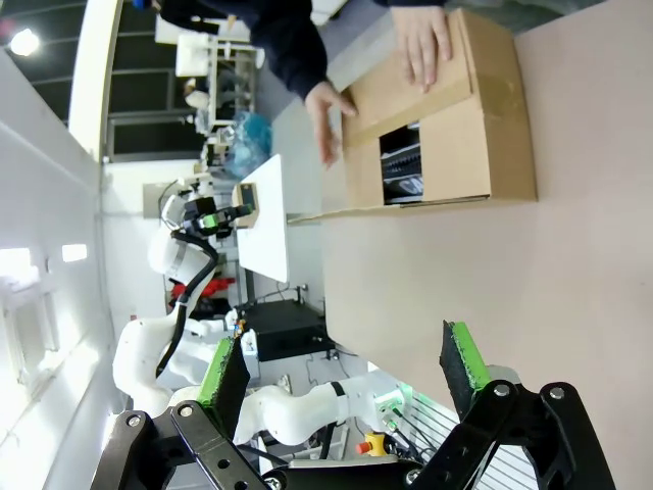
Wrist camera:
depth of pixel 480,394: 10 cm
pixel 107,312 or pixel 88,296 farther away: pixel 107,312
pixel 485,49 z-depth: 40 cm
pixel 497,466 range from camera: 65 cm
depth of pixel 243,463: 8 cm
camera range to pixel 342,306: 101 cm
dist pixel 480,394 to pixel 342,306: 92 cm
